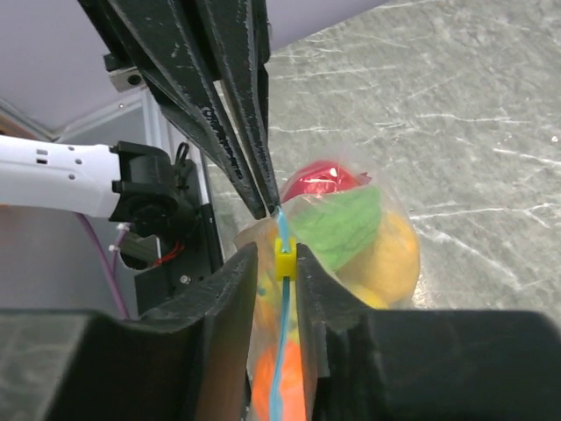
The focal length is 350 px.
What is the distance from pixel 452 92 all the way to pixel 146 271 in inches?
19.01

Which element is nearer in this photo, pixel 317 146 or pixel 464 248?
pixel 464 248

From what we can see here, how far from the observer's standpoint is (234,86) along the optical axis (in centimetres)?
11.8

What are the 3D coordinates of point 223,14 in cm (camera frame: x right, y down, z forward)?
(-2.1, -6.3, 11.1)

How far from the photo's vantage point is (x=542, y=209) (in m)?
0.379

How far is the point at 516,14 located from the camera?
48.4 cm

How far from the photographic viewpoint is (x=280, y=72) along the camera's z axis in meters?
0.559

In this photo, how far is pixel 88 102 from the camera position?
2.025 feet

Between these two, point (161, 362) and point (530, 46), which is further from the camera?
point (530, 46)

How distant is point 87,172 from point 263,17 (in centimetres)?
25.3

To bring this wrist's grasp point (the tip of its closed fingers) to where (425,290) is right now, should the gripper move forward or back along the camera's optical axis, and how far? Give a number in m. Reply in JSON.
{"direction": "forward", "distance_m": 0.229}

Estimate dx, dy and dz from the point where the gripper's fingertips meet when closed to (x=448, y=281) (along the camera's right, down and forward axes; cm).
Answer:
(18.2, 6.2, 22.7)

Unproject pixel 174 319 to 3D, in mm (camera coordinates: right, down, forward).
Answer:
(-23, 22, 69)

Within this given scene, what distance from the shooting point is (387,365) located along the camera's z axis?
0.101ft

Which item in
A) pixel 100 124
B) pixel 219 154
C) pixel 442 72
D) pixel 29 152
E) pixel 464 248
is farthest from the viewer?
pixel 100 124

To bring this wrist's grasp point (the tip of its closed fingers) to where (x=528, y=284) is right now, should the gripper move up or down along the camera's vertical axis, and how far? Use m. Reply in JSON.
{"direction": "down", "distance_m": 0.060}

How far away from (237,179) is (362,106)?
1.345ft

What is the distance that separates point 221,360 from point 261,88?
0.417 ft

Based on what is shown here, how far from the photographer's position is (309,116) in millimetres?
511

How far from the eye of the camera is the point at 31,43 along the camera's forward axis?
505 millimetres

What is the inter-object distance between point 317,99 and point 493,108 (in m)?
0.236

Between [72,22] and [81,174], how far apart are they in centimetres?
31.8

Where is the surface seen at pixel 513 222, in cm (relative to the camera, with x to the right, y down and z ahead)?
(25.3, 1.5, 38.2)

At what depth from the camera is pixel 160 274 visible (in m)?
0.463

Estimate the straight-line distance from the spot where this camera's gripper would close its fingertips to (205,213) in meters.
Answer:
0.354

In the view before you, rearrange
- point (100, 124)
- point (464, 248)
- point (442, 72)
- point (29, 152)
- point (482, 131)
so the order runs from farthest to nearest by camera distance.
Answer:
1. point (100, 124)
2. point (442, 72)
3. point (482, 131)
4. point (464, 248)
5. point (29, 152)
